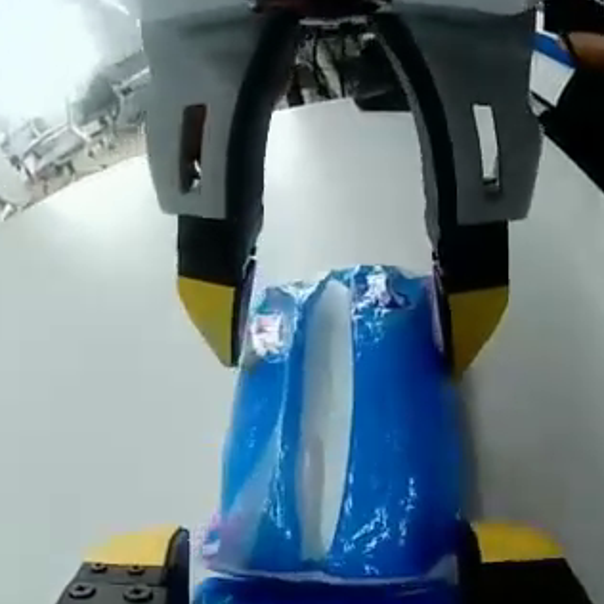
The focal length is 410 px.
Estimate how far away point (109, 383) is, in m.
0.25
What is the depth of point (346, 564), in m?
0.10
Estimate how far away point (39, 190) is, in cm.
284.2
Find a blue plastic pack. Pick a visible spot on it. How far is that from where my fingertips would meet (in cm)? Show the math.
Where the fingertips would meet: pixel (303, 512), depth ≈ 12.4 cm
Blue plastic pack: pixel (343, 442), depth ≈ 12.3 cm
Ahead = object depth - fingertip depth = 12.3 - 12.4 = -0.1 cm
Right of the fingertips ≈ 1.2 cm
Down from the fingertips ≈ -2.4 cm
Distance = sqrt(ahead^2 + right^2 + down^2) = sqrt((-0.1)^2 + 1.2^2 + (-2.4)^2) = 2.7 cm
